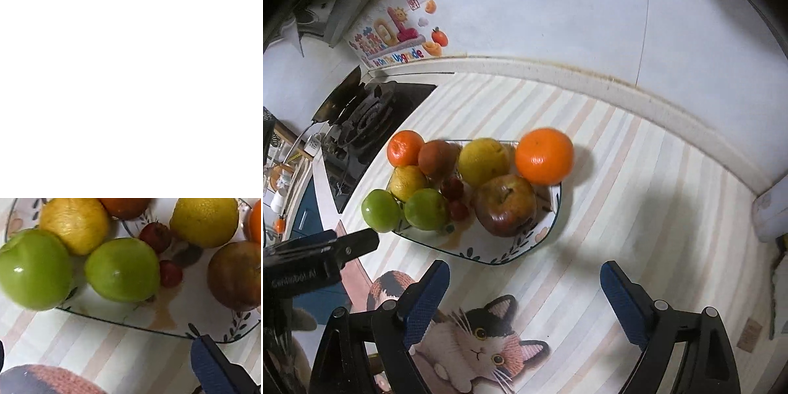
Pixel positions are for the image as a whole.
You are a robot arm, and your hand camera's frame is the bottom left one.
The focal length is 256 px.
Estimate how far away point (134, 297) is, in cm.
19.8
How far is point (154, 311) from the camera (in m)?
0.23
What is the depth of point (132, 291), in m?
0.19
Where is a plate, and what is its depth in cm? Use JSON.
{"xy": [237, 334], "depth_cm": 20.8}
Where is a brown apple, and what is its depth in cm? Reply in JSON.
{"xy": [240, 274], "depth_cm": 18.7}
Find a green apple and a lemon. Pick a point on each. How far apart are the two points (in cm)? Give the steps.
Green apple: pixel (120, 270), depth ≈ 18.9 cm
Lemon: pixel (204, 214), depth ≈ 19.8 cm
Offset across the image ≈ 8.6 cm
Depth offset = 19.8 - 18.9 = 0.9 cm
Total distance = √(offset across the image² + depth offset²) = √(8.6² + 0.9²) = 8.6 cm
